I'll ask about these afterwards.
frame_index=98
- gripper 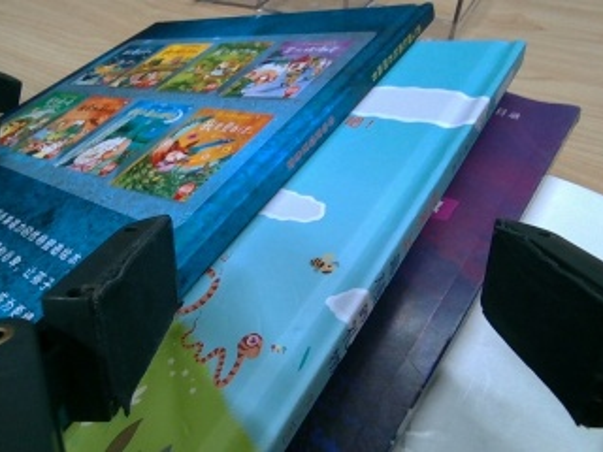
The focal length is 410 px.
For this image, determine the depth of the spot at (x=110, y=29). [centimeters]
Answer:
About 35.2 cm.
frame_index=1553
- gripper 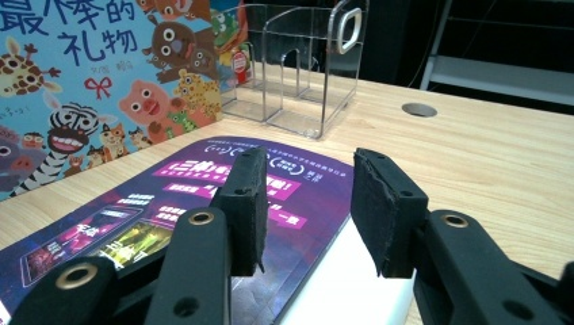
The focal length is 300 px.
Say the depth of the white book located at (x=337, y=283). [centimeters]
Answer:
About 15.6 cm.
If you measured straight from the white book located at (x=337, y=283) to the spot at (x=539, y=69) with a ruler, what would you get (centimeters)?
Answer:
About 187.4 cm.
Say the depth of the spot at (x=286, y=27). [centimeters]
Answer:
About 41.4 cm.
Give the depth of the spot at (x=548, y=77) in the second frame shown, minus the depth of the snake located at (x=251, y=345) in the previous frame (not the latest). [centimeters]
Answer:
135.9 cm.
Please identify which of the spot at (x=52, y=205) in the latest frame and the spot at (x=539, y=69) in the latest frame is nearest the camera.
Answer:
The spot at (x=52, y=205) in the latest frame.
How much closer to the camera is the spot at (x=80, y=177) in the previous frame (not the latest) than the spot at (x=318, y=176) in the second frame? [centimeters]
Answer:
6.0 cm.
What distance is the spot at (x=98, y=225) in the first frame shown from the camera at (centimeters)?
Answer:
About 12.3 cm.
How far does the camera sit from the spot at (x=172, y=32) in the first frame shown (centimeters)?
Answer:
About 26.5 cm.
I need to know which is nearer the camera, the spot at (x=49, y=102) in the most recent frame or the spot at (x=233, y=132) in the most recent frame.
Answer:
The spot at (x=49, y=102) in the most recent frame.
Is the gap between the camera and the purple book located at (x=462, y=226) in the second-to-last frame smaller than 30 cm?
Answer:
Yep.
